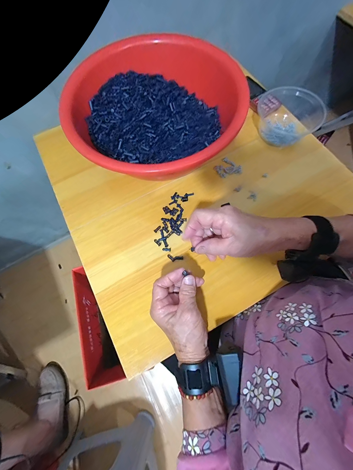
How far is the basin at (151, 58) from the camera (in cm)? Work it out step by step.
Endpoints: (59, 106), (248, 106)
True size ≈ 40.4 cm
Apparent size = 248 − 59 = 189 px
Focal length ≈ 190 px
Distance = focal length × true size ÷ apparent size = 190 × 40.4 ÷ 189 = 40.6 cm
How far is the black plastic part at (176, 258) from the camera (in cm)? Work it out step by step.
Endpoints: (167, 256), (183, 259)
True size ≈ 3.2 cm
Apparent size = √((183 − 167)² + (259 − 256)²) = 16 px
Distance = focal length × true size ÷ apparent size = 190 × 3.2 ÷ 16 = 38.0 cm
